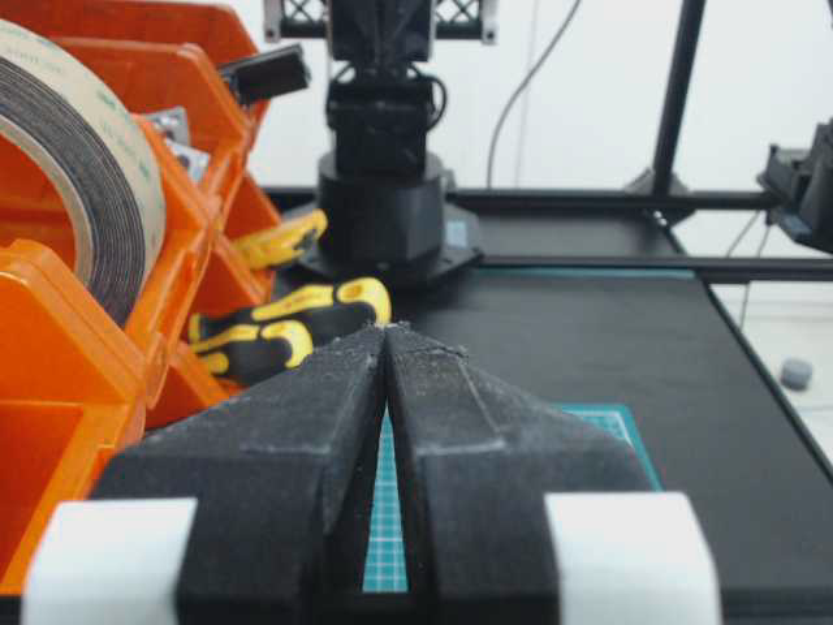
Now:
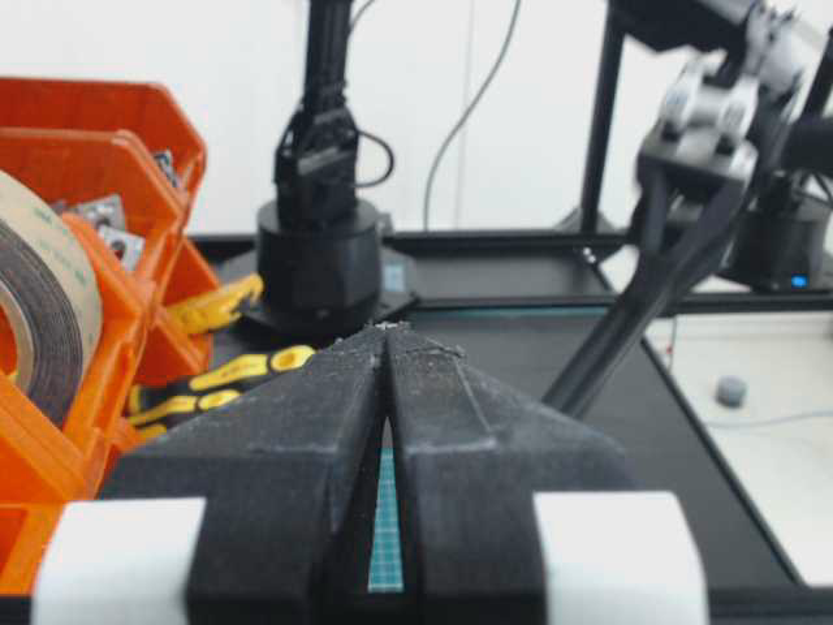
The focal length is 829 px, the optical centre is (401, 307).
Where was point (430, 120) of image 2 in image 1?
[491, 82]
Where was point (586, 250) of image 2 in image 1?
[657, 213]
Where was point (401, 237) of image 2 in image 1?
[464, 194]
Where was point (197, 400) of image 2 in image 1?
[259, 329]
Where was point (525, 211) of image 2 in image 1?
[583, 181]
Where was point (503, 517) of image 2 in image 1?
on the gripper
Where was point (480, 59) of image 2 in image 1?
[547, 20]
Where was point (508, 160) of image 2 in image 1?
[569, 128]
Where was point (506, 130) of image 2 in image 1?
[569, 96]
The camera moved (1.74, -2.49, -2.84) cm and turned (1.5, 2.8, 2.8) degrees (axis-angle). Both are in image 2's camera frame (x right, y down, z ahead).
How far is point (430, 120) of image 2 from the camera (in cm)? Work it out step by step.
In image 1: (491, 82)
Lens distortion: small
Without the rotation = (491, 82) rotated by (-1.5, -2.8, -2.8) degrees = (439, 103)
Shift in y = 103 − 120 = -17 px
Pixels from centre = 103 − 307 = -204 px
Depth = (focal length × move down − pixels from centre × move ahead) / shift = (829 × (-2.49) − (-204) × (-2.84)) / (-17) = (-2064.21 − 579.36) / (-17) = -2643.57 / (-17) = 155.5 cm
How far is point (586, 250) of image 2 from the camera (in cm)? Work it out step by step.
In image 1: (657, 213)
Lens distortion: small
Without the rotation = (657, 213) rotated by (-1.5, -2.8, -2.8) degrees = (608, 225)
Shift in y = 225 − 250 = -25 px
Pixels from centre = 225 − 307 = -82 px
Depth = (focal length × move down − pixels from centre × move ahead) / shift = (829 × (-2.49) − (-82) × (-2.84)) / (-25) = (-2064.21 − 232.88) / (-25) = -2297.09 / (-25) = 91.9 cm
